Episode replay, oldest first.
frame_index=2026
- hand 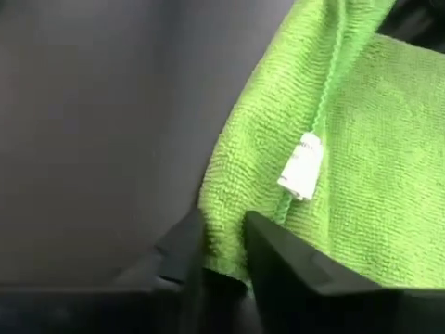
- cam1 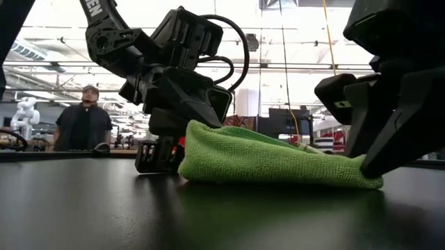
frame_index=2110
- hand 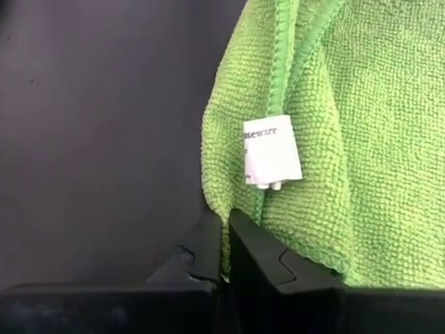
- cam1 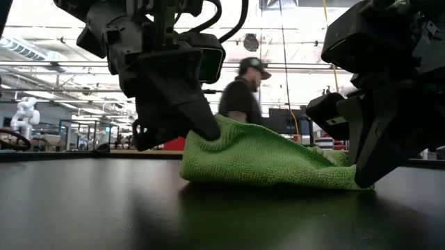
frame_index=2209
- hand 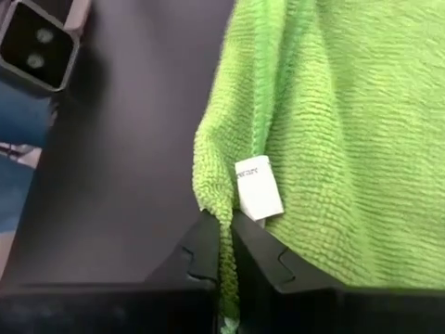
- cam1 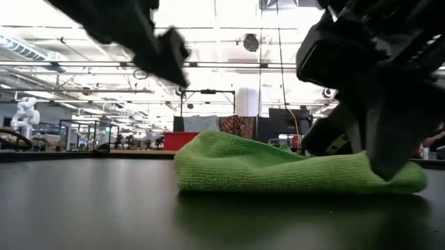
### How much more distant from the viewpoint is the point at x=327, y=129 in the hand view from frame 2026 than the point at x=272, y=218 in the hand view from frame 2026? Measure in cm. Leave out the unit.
2.6

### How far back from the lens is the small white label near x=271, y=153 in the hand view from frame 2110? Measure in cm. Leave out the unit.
10.4

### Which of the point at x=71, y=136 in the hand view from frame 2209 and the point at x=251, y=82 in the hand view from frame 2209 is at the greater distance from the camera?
point at x=71, y=136 in the hand view from frame 2209

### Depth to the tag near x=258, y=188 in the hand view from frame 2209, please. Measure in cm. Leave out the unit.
10.5

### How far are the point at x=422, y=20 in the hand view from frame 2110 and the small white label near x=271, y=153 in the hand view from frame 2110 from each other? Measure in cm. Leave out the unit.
10.8

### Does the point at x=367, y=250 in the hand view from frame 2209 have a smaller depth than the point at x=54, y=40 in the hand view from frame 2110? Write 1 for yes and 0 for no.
1

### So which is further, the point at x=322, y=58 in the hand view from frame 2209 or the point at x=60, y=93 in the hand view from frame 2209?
point at x=60, y=93 in the hand view from frame 2209

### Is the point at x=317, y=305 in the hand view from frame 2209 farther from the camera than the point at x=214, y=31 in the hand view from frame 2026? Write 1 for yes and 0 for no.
0

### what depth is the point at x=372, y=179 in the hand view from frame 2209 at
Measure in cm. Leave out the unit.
10.4

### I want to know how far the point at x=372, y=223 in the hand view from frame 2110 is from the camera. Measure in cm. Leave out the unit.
11.3

